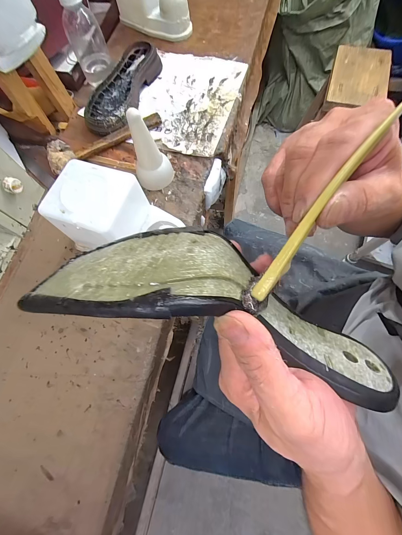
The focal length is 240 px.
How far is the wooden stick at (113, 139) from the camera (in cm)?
48.2
